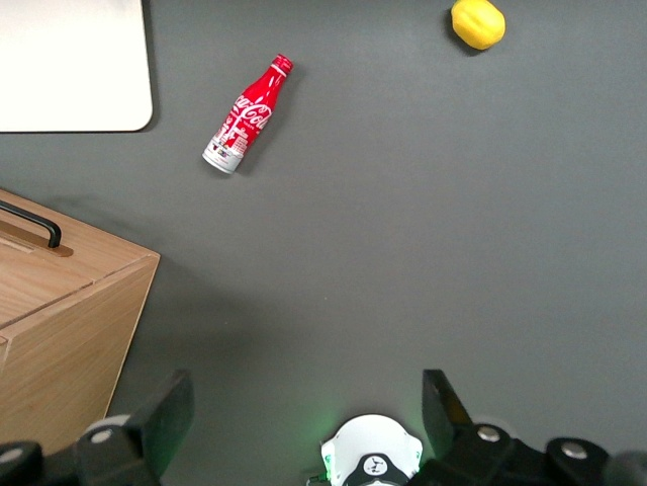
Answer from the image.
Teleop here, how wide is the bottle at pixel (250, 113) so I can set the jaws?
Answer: 5.1 cm or so.
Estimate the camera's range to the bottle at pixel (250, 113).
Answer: The bottle at pixel (250, 113) sits about 55.9 cm away.
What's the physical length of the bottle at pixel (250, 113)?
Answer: close to 18.8 cm
